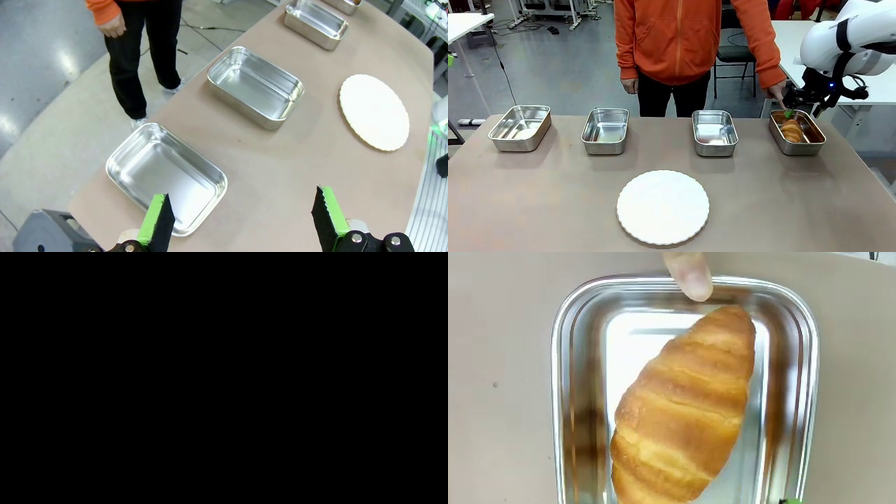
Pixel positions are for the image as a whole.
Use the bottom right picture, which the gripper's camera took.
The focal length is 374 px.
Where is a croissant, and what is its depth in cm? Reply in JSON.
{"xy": [683, 419], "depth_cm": 18.4}
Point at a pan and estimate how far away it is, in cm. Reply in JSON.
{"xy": [793, 466], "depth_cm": 18.5}
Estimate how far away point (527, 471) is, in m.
0.251
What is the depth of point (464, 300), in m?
0.227
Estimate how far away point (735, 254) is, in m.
0.207
